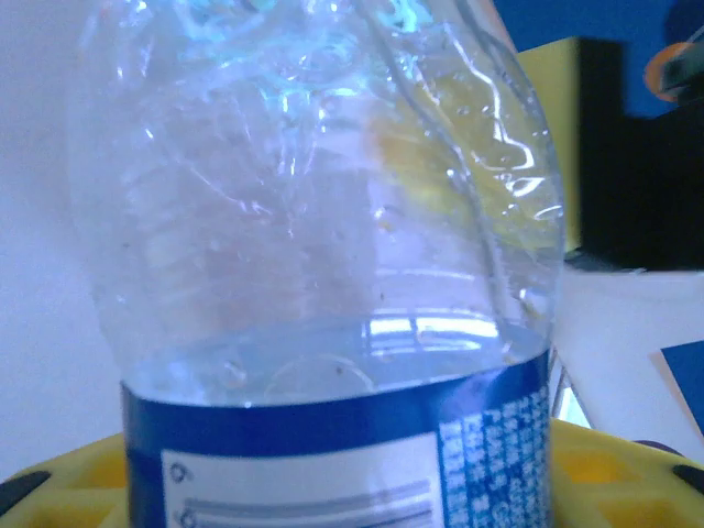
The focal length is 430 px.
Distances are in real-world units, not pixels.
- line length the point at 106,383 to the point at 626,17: 24 inches
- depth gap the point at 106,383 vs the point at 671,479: 5 inches
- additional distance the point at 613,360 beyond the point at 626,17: 5 inches
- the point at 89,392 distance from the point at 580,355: 25 inches
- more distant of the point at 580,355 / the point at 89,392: the point at 580,355
